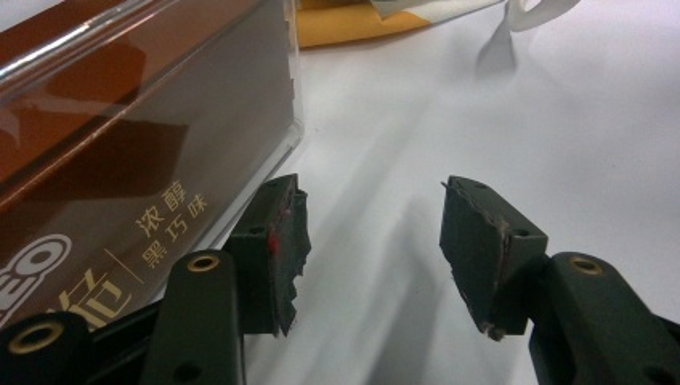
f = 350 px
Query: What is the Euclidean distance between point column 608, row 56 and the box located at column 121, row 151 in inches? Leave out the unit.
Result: 9.6
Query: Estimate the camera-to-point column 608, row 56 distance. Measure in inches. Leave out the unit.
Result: 7.8
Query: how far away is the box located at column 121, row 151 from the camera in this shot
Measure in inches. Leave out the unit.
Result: 3.0
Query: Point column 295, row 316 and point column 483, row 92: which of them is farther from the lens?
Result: point column 483, row 92
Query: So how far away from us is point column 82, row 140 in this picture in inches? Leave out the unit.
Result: 2.7
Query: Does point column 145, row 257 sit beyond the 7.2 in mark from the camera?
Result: No.
